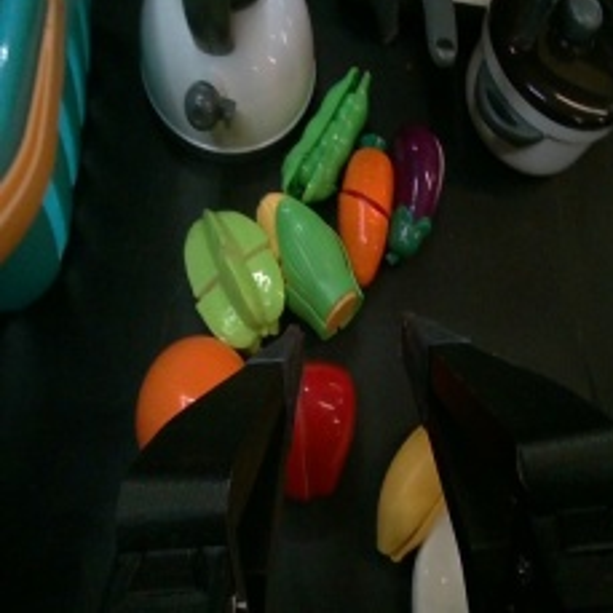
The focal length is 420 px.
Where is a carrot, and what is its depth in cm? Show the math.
Location: (368, 191)
Edge pixels: (338, 218), (389, 218)
Apparent size = 389 - 338 = 51 px
Real size: about 3.2 cm
Distance = focal length * real size / apparent size = 420 * 3.2 / 51 = 26.4 cm
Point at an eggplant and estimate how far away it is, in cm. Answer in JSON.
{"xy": [416, 180], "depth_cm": 27.8}
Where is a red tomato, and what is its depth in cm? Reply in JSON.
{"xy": [322, 426], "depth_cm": 20.7}
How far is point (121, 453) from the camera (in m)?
0.23
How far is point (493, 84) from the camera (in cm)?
29.0
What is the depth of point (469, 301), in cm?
29.0
